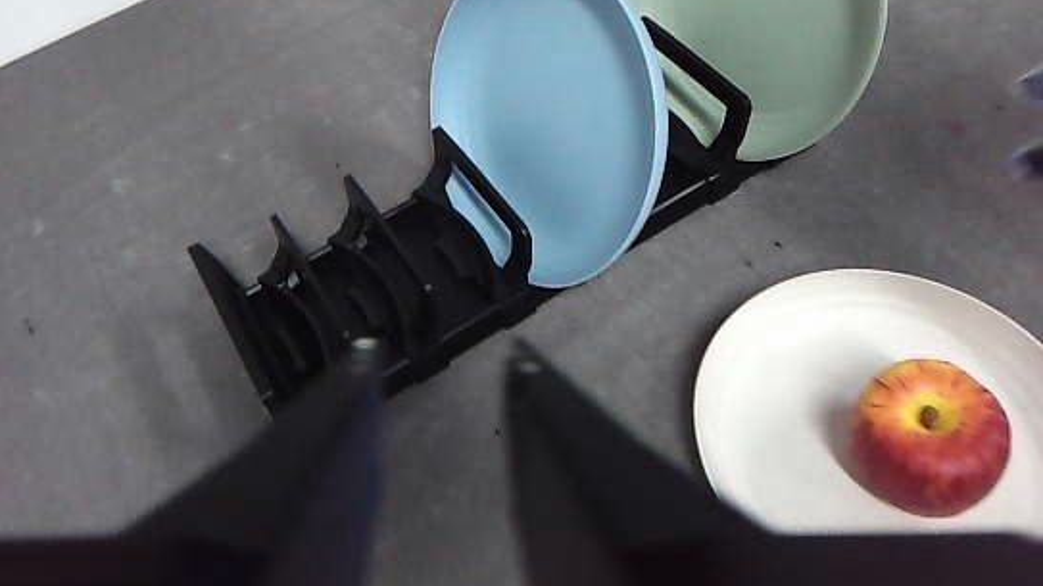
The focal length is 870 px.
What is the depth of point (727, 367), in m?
0.500
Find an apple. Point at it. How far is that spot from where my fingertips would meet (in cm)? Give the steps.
Where the fingertips would meet: pixel (442, 369), depth ~ 13.3 cm
Apple: pixel (930, 431), depth ~ 41.4 cm
Ahead = object depth - fingertip depth = 41.4 - 13.3 = 28.1 cm
Right of the fingertips ~ 23.0 cm
Down from the fingertips ~ 8.5 cm
Total distance = sqrt(ahead**2 + right**2 + down**2) = sqrt(28.1**2 + 23.0**2 + 8.5**2) = 37.3 cm
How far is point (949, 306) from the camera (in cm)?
49.8
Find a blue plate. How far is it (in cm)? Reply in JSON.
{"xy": [550, 95], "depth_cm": 52.9}
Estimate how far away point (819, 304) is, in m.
0.517
